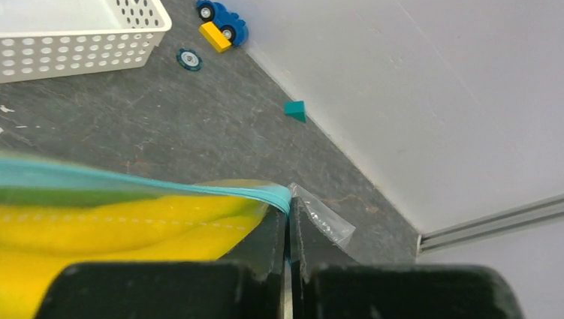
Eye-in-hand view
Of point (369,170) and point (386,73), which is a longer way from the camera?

Point (369,170)

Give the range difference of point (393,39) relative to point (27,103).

151 millimeters

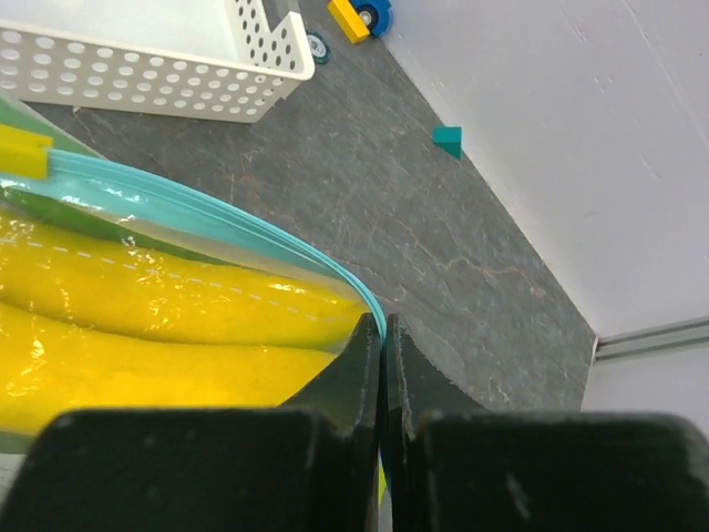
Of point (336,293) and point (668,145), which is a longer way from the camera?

Point (668,145)

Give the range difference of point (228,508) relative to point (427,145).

-547 millimeters

